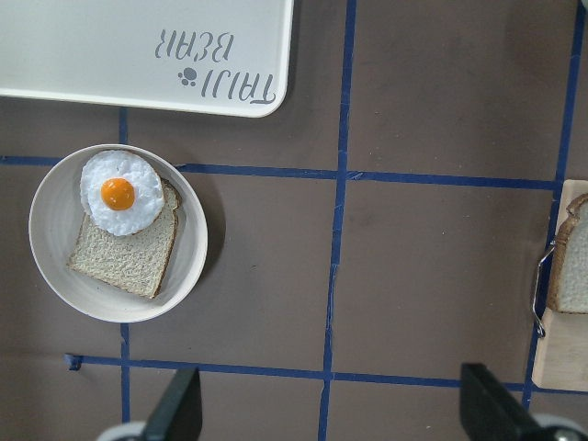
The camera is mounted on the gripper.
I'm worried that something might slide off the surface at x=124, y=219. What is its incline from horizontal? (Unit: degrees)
8
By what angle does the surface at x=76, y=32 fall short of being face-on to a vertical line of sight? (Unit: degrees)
1
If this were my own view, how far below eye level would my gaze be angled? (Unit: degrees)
81
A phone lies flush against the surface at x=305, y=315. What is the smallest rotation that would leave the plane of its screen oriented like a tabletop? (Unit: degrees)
0
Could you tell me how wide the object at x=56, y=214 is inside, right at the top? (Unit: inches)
7.4
